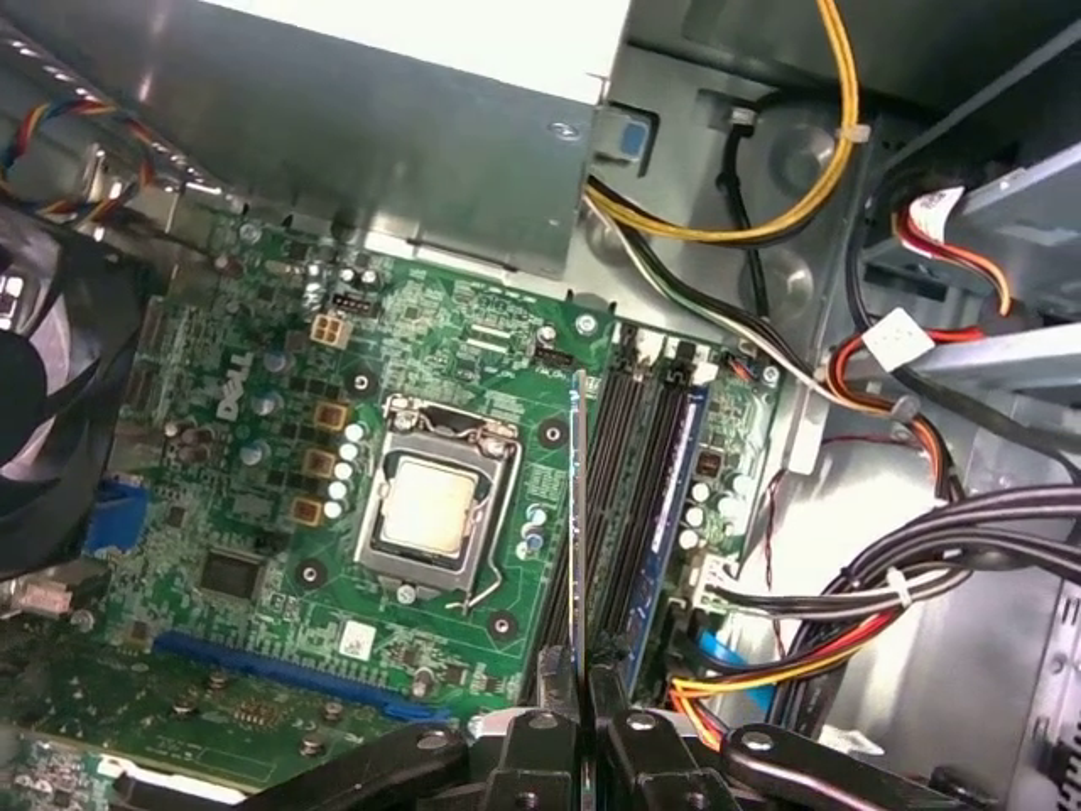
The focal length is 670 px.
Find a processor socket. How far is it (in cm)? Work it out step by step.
Location: (448, 463)
Edge pixels: (418, 594), (457, 411)
Apparent span = sqrt((457 - 418)^2 + (594 - 411)^2) = 187 px
Physical span ≈ 7.0 cm
Depth = focal length * physical span / apparent span = 670 * 7.0 / 187 = 25.1 cm
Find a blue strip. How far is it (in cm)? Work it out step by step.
Location: (178, 642)
Edge pixels: (155, 638), (443, 719)
Apparent span = sqrt((443 - 155)^2 + (719 - 638)^2) = 299 px
Physical span ≈ 11.0 cm
Depth = focal length * physical span / apparent span = 670 * 11.0 / 299 = 24.6 cm
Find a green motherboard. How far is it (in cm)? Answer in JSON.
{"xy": [343, 429], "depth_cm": 25.2}
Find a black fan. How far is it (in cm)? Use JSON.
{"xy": [73, 296], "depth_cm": 18.2}
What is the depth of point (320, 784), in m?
0.087
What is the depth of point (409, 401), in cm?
25.0
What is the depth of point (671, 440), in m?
0.248
